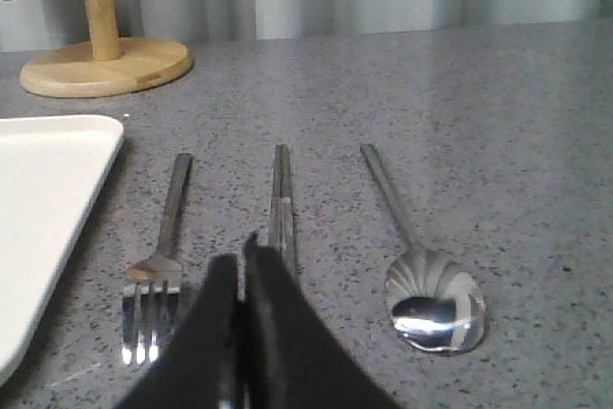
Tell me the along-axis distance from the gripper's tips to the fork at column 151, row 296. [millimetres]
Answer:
About 125 mm.
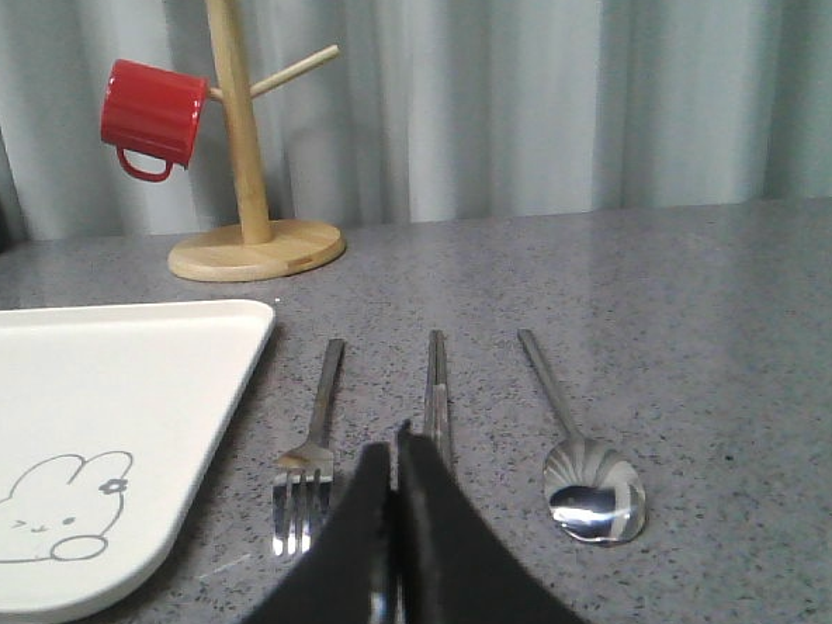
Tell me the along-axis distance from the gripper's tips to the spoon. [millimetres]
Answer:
About 121 mm.
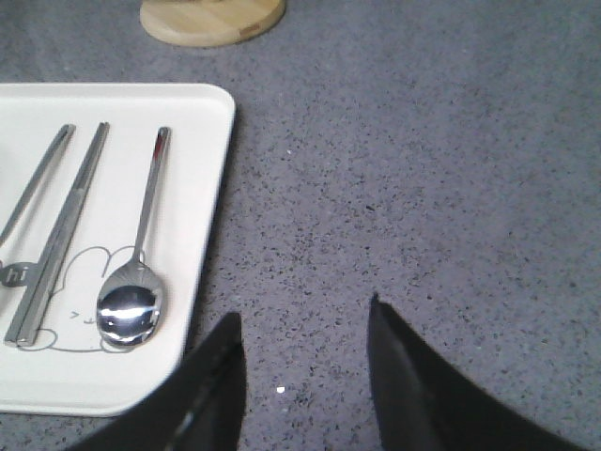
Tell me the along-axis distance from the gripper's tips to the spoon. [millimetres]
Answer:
About 131 mm.
